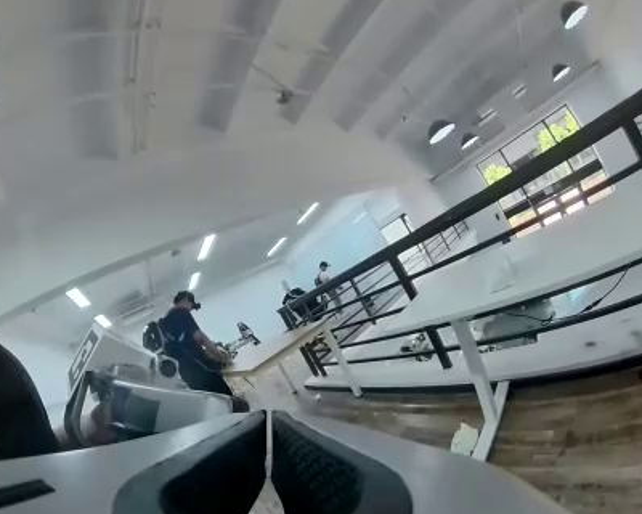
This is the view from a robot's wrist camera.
> Estimate the real-world distance between the spot at pixel (x=158, y=101) and the spot at pixel (x=151, y=185).
1.05m
> Please tell me the depth of the spot at pixel (x=158, y=101) as seen from the camera.
2.35m
> depth of the spot at pixel (x=255, y=273)
6.82m
> Looking at this photo, what's the depth of the spot at pixel (x=151, y=185)?
2.62m
> What's the extra depth of the spot at pixel (x=183, y=203) beyond the spot at pixel (x=212, y=375)?
0.91m
> Quick one: depth of the spot at pixel (x=458, y=244)?
6.58m
